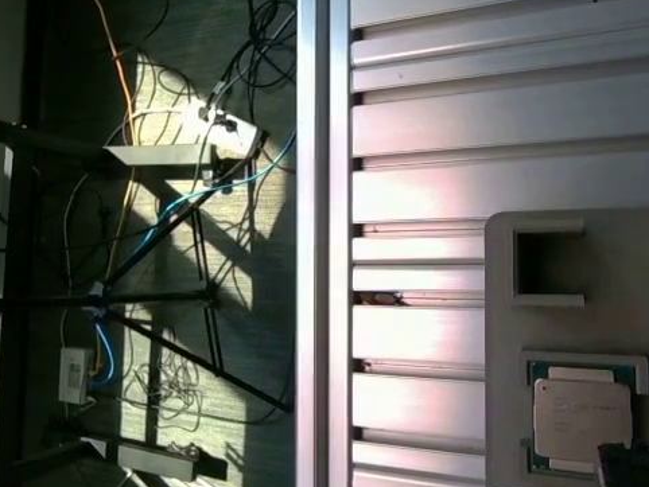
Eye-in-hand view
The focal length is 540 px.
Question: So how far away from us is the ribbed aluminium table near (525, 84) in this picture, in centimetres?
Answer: 29.7 cm

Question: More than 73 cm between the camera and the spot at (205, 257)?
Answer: Yes

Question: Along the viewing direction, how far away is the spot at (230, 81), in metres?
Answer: 1.337 m

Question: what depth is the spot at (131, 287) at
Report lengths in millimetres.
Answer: 1374 mm

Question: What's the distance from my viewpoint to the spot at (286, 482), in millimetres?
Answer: 1270 mm

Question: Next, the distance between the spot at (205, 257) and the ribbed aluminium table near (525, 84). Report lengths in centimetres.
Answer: 111.8 cm

